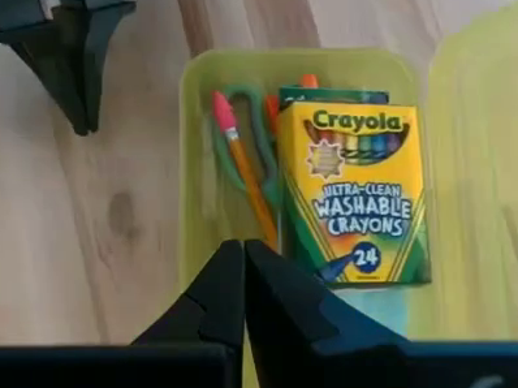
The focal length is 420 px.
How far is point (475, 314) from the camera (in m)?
0.262
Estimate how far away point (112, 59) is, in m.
0.280
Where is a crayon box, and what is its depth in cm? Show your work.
Position in the image: (353, 235)
Endpoints: (350, 103), (356, 284)
Size in pixels = sqrt((356 - 350)**2 + (284 - 103)**2) = 181 px
True size ~ 10.1 cm
Depth = focal length * true size / size in pixels = 420 * 10.1 / 181 = 23.4 cm
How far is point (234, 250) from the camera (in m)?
0.098
